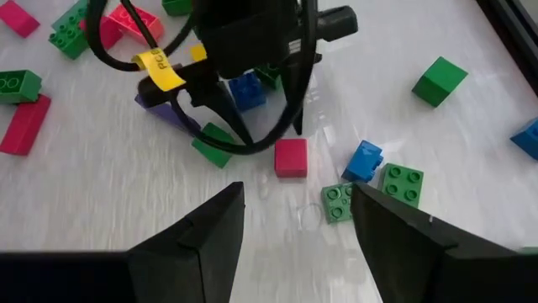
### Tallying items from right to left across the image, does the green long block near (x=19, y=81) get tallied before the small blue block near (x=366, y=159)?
no

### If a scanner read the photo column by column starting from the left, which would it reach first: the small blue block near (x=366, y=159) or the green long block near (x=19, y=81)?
the green long block

